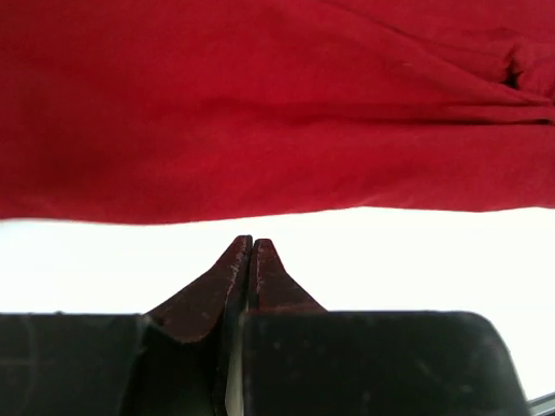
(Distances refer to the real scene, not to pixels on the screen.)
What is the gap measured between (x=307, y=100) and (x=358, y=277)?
0.131 m

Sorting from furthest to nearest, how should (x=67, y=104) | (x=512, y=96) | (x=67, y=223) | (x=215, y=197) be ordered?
(x=512, y=96), (x=215, y=197), (x=67, y=223), (x=67, y=104)

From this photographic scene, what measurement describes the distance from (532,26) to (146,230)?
230 millimetres

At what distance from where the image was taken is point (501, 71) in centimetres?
23.0

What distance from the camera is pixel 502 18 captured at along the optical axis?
21.8 centimetres

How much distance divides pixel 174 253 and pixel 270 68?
0.102 meters

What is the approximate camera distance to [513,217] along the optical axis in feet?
1.037

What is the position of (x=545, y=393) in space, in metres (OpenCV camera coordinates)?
(0.327, 0.227, 0.521)

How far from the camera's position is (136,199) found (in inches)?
7.43

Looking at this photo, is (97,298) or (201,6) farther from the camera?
(97,298)

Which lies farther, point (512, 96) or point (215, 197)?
point (512, 96)

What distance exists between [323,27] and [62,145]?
120 millimetres

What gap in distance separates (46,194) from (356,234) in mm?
169

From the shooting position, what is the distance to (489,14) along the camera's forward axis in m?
0.214

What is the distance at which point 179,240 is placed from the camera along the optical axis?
210mm

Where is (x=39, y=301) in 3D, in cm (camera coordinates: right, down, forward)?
(-11.2, 4.4, 19.6)

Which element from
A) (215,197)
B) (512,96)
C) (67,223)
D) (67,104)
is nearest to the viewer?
(67,104)

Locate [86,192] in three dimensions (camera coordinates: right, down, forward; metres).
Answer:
(-0.082, -0.006, 0.178)

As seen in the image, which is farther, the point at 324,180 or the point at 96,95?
the point at 324,180

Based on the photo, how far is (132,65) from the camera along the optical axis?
16.2cm

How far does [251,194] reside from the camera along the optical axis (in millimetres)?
212

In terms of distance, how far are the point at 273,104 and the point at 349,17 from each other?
0.163ft

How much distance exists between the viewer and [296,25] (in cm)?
17.8
